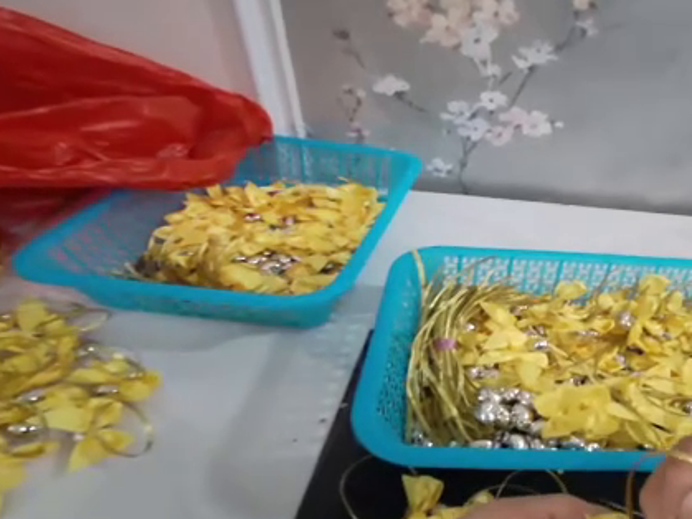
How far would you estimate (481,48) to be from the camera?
45.3 cm

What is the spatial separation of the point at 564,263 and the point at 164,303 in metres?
0.279

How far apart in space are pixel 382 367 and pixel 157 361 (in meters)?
0.161

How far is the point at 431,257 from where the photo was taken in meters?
0.382

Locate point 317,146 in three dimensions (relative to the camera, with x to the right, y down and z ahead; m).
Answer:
(-0.022, -0.147, 0.560)

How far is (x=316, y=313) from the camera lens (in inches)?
15.30

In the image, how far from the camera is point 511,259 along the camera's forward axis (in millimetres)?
373

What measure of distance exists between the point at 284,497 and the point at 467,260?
8.70 inches

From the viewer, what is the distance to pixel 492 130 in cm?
51.1

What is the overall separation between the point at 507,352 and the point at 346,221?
0.233 meters

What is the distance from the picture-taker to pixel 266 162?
0.585 m

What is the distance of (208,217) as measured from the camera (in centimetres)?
51.1

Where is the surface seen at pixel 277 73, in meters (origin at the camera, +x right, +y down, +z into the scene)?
(-0.054, -0.222, 0.530)

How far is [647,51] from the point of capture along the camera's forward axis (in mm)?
411

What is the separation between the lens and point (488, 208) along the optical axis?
540mm

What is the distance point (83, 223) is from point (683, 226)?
21.02 inches

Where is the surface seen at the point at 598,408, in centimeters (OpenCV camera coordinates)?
(14.6, 11.8, 28.2)
